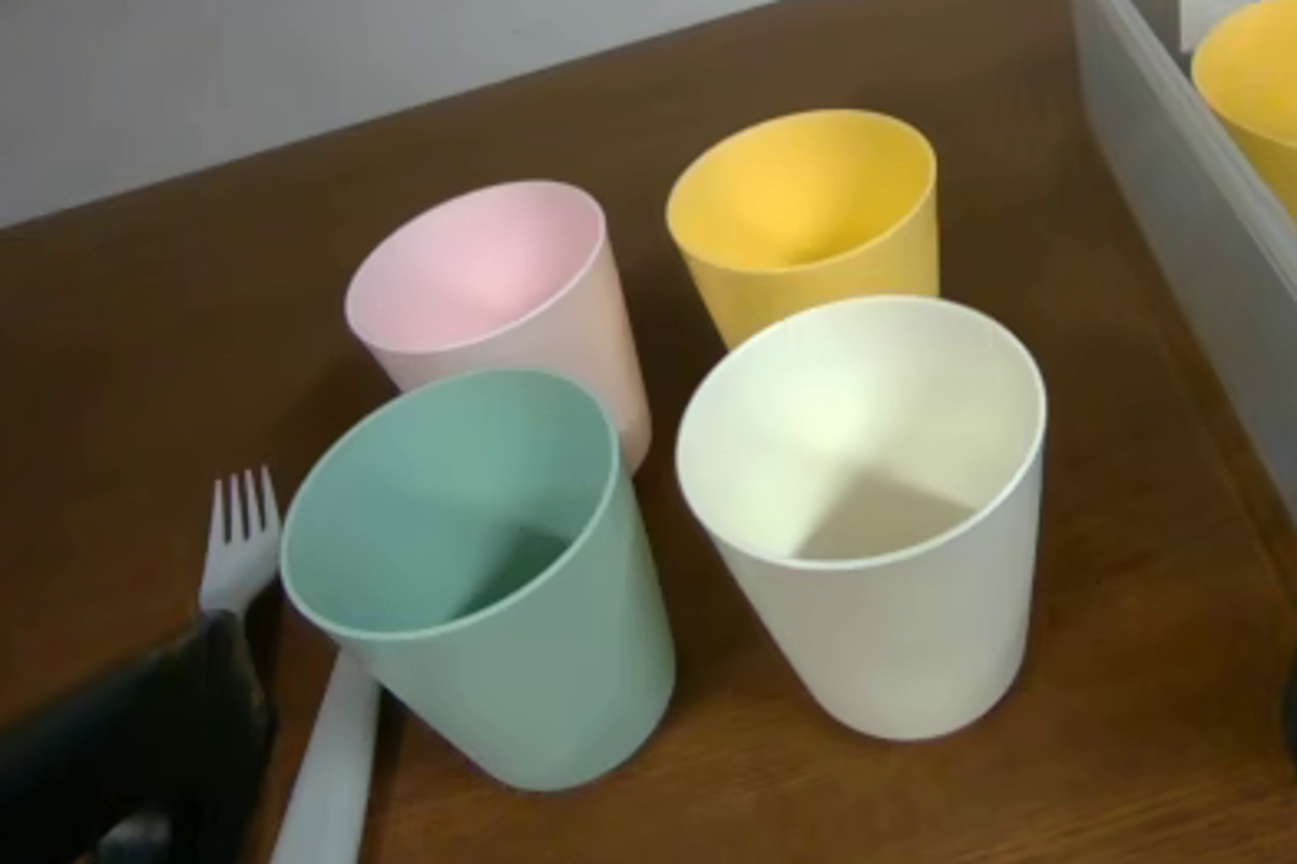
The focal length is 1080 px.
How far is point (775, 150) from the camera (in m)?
0.327
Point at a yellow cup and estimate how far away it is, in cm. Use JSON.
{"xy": [802, 203], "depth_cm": 33.7}
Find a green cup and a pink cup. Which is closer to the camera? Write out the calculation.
Green cup: pixel (471, 577), depth ~ 29.1 cm
Pink cup: pixel (488, 292), depth ~ 34.1 cm
Depths: 29.1 < 34.1
Answer: green cup
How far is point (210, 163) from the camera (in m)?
0.606
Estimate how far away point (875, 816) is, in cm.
24.3
